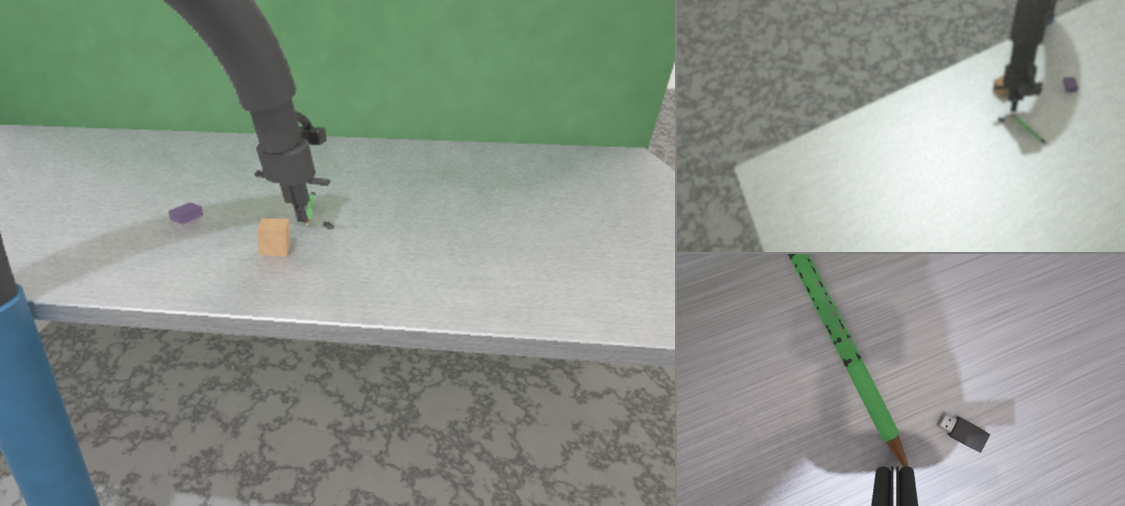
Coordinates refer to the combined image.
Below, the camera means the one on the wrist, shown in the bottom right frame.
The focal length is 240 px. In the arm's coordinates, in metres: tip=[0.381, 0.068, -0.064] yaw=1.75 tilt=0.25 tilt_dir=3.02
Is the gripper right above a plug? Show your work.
Plug: pixel (964, 431)
Spot straight below the gripper: (893, 467)
Gap right in the image ≈ 0.035 m
Gap up in the image ≈ 0.019 m
Image right, in the arm's axes = (cos(yaw), sin(yaw)) = (cos(1.75), sin(1.75)) = (-0.178, 0.984)
Image up, in the arm's axes = (-sin(yaw), cos(yaw)) = (-0.984, -0.178)
Move = gap right × image right + gap up × image up = 0.035 × (-0.178, 0.984) + 0.019 × (-0.984, -0.178) = (-0.025, 0.031) m
New position = tip + move = (0.381, 0.068) + (-0.025, 0.031) = (0.356, 0.099) m
Distance to move = √((-0.025)² + 0.031²) = 0.040 m
Lined up (within 0.02 m)? 0.040 ≥ 0.02, so no
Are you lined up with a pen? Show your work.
Pen: pixel (848, 353)
Spot straight below the gripper: (893, 467)
Gap right in the image ≈ -0.022 m
Gap up in the image ≈ 0.057 m
Image right, in the arm's axes = (cos(yaw), sin(yaw)) = (cos(1.75), sin(1.75)) = (-0.178, 0.984)
Image up, in the arm's axes = (-sin(yaw), cos(yaw)) = (-0.984, -0.178)
Move = gap right × image right + gap up × image up = -0.022 × (-0.178, 0.984) + 0.057 × (-0.984, -0.178) = (-0.052, -0.032) m
New position = tip + move = (0.381, 0.068) + (-0.052, -0.032) = (0.329, 0.036) m
Distance to move = √((-0.052)² + (-0.032)²) = 0.061 m
Lined up (within 0.02 m)? 0.061 ≥ 0.02, so no
